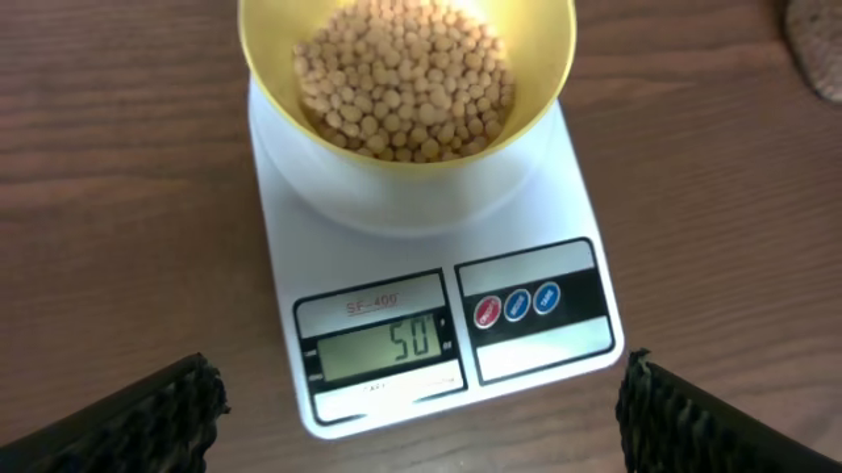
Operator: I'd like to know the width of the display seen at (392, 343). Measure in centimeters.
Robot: 1.8 centimeters
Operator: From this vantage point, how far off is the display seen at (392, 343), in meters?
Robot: 0.188 meters
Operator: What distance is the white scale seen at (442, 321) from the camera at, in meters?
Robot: 0.192 meters
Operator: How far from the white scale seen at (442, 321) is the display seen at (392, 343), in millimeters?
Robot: 24 millimeters
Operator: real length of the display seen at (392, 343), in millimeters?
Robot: 51 millimeters
